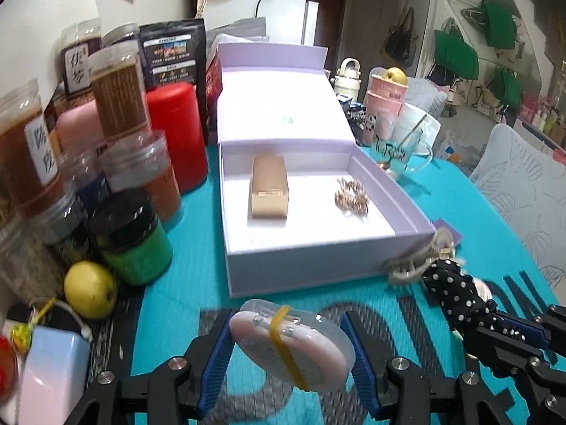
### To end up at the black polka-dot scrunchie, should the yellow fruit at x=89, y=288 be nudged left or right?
right

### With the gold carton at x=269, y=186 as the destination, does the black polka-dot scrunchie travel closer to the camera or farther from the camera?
farther

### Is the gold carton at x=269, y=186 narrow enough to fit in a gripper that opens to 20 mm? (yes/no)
no

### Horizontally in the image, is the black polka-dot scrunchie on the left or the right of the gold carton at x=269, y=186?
right

